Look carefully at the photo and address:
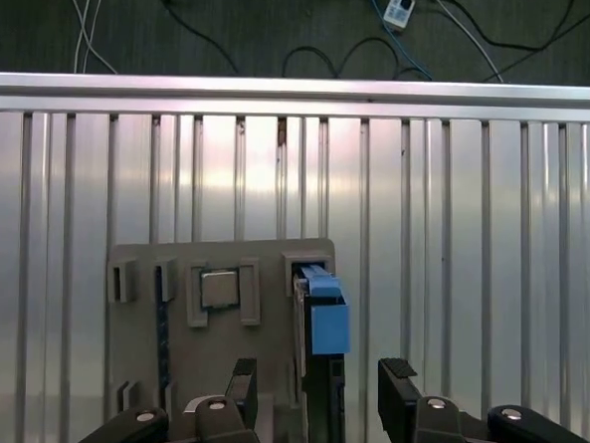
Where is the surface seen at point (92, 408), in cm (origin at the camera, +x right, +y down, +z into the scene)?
(-18.8, 17.4, 36.2)

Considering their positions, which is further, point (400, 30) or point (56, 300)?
point (400, 30)

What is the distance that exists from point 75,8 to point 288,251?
128.5cm

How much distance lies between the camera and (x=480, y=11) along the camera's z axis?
4.182ft

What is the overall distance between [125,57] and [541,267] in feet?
4.12

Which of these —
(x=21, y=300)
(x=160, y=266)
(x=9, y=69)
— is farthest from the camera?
(x=9, y=69)

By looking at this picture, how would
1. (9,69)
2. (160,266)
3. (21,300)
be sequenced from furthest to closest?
(9,69) > (21,300) > (160,266)

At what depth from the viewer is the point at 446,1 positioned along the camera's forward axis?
4.162 ft

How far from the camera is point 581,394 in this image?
1.258ft

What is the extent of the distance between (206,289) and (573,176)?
14.69 inches

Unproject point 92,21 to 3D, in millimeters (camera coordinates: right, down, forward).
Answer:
(-630, -621, 1212)

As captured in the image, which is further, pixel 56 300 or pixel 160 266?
pixel 56 300

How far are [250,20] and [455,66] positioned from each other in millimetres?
670

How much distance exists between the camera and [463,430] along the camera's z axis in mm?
105

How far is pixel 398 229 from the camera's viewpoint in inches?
15.00

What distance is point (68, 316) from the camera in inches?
14.50

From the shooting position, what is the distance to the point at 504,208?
1.266ft

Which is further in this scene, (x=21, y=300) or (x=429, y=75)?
(x=429, y=75)

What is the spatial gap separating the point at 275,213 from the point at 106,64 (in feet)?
3.65

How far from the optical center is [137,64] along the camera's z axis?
1.21 meters

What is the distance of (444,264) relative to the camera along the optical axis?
38.7 cm

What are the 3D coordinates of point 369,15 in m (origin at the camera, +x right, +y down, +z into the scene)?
(0.238, -0.655, 1.248)

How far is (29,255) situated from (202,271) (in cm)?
16.6
